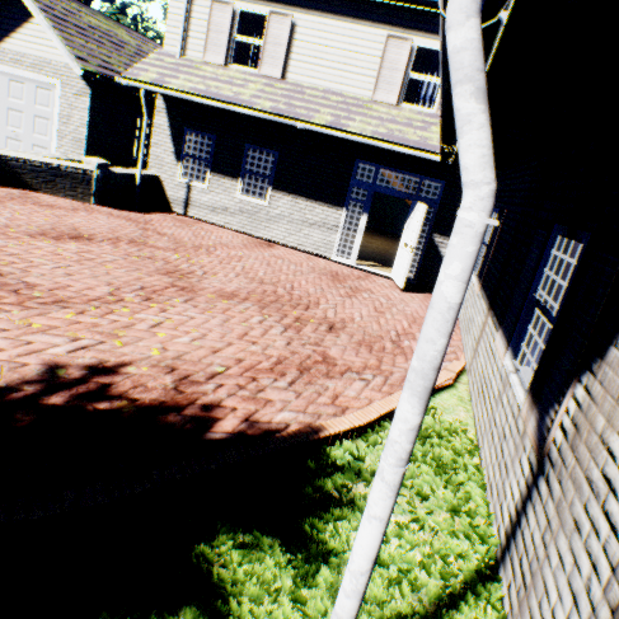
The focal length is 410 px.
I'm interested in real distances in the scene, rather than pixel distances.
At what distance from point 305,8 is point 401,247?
685cm

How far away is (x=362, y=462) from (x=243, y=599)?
5.66 feet

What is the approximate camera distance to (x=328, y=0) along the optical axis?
9901 millimetres

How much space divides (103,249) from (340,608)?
7206 millimetres

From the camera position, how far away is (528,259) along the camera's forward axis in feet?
14.6

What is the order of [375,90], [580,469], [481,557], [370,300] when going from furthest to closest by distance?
1. [375,90]
2. [370,300]
3. [481,557]
4. [580,469]

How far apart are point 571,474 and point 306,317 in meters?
5.02

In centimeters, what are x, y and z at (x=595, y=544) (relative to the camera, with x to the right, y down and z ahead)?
(142, 115, 199)

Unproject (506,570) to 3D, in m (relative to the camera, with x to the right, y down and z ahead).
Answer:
(1.42, 1.85, 2.97)

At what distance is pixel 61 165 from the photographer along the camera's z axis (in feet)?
33.5

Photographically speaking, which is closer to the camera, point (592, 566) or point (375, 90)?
point (592, 566)

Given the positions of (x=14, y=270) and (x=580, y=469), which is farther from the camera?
(x=14, y=270)

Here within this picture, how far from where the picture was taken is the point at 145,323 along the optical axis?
534 cm

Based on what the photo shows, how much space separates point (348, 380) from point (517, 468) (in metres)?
2.35

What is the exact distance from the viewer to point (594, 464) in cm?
217

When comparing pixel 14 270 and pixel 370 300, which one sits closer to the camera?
pixel 14 270

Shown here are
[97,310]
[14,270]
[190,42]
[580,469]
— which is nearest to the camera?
[580,469]

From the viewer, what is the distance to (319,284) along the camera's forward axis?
9.27m

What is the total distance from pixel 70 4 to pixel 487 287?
636 inches

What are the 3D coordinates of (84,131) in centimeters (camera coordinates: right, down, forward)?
(-706, -570, 1318)

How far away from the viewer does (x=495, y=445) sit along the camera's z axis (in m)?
3.97

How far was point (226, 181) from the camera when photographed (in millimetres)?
12159

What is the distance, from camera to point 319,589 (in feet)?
8.57
